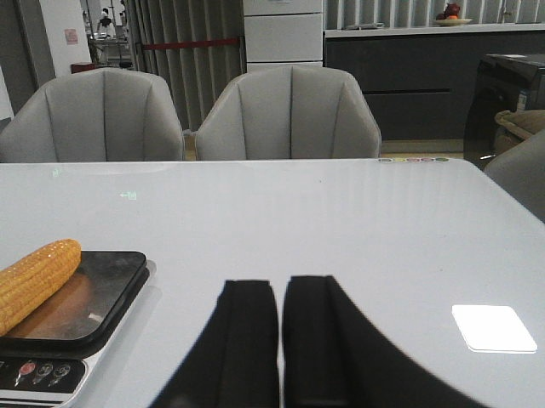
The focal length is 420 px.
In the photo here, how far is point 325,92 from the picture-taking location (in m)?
1.122

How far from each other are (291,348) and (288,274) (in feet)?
1.318

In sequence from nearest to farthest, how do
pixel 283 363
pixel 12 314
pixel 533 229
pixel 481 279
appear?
pixel 283 363
pixel 12 314
pixel 481 279
pixel 533 229

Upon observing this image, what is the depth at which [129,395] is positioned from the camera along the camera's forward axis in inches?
13.05

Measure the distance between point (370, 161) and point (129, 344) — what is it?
2.016ft

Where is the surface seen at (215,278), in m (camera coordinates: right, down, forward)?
(-0.062, 0.097, 0.483)

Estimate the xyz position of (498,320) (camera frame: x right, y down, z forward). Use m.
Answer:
(0.216, 0.120, 0.400)

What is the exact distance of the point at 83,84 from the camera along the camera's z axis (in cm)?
118.8

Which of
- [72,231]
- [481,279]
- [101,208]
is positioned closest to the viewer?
[481,279]

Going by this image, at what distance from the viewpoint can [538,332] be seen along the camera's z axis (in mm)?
383

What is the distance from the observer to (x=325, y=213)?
63.5cm

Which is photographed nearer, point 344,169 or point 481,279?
point 481,279

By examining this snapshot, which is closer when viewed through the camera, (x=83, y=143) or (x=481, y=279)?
(x=481, y=279)

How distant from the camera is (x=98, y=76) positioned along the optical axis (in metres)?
1.200

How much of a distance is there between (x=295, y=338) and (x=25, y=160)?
123.1 centimetres

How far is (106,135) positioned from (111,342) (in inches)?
37.64

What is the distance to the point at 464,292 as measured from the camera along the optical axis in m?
0.443

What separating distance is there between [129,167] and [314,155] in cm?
49.8

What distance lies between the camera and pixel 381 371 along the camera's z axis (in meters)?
0.073

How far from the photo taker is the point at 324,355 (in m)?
0.085

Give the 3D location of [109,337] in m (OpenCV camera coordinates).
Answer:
(-0.137, 0.122, 0.361)

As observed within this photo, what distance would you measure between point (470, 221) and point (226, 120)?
708 mm
